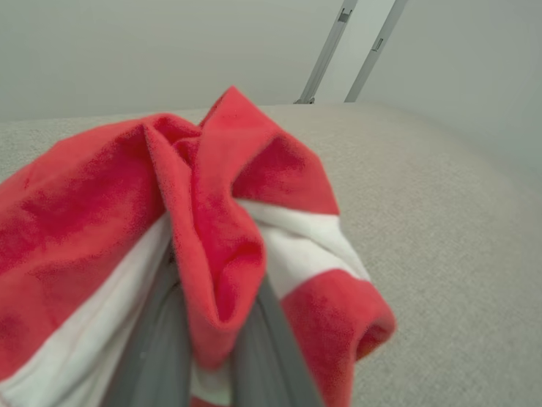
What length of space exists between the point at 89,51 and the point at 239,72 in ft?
1.355

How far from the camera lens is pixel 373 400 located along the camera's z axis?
20.0 cm

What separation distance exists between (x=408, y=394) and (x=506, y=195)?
0.476 m

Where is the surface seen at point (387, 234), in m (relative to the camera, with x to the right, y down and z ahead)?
(0.104, 0.028, 0.347)

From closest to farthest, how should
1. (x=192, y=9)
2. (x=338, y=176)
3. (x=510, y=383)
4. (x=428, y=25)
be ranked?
(x=510, y=383), (x=338, y=176), (x=192, y=9), (x=428, y=25)

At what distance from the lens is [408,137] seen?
66.7cm

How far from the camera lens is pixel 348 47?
45.96 inches

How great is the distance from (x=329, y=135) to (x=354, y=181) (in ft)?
0.409

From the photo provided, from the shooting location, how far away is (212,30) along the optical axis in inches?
29.76

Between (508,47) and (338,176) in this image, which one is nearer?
(338,176)

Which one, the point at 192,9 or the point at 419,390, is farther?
the point at 192,9

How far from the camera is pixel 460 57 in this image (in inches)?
37.96

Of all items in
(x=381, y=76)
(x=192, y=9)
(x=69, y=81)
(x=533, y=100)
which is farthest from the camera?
(x=381, y=76)

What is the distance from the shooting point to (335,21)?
3.556 feet

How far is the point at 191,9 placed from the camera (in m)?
0.684

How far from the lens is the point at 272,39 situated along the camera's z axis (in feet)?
3.028

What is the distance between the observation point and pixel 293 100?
119.3cm

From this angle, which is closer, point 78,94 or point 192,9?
point 78,94

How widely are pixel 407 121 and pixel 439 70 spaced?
336 mm

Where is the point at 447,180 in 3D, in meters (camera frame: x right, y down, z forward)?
(0.243, -0.032, 0.538)

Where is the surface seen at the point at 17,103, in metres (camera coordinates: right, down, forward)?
(-0.424, -0.167, 0.533)

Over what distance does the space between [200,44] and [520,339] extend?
725mm

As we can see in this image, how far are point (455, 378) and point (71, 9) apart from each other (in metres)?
0.656
